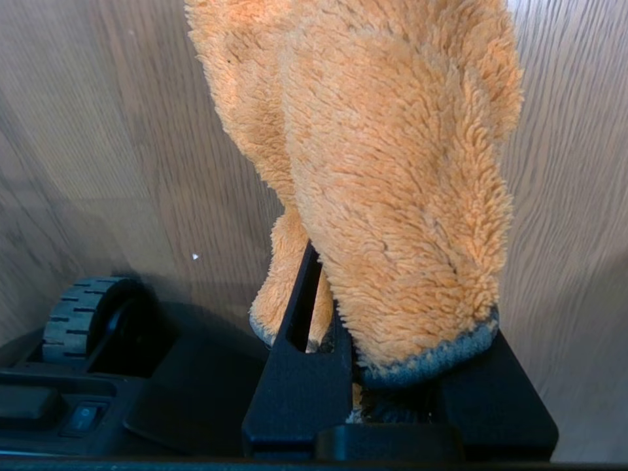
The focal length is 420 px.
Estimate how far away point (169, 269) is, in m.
0.53
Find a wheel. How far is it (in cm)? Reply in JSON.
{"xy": [86, 313], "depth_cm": 45.3}
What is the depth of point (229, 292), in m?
0.55
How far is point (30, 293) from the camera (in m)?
0.58
